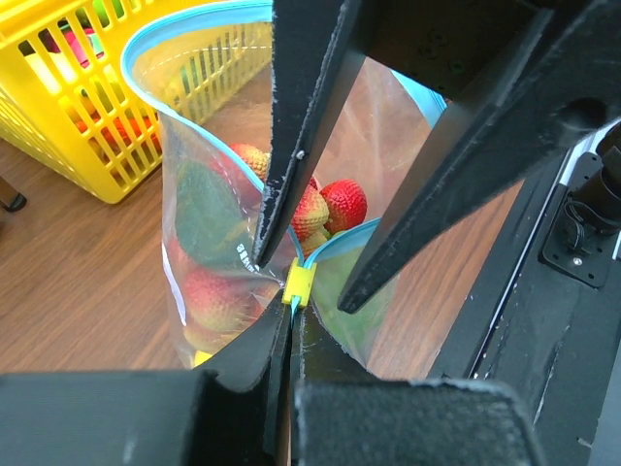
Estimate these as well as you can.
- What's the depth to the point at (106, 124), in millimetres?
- That's 340 mm.
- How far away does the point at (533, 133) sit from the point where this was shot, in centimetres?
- Depth: 7.2 cm.
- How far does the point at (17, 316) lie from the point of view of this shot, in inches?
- Depth: 14.2 in.
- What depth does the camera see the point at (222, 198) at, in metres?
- 0.157 m or so.
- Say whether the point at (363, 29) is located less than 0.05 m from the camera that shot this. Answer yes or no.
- No.
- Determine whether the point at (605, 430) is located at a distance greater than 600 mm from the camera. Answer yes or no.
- No.
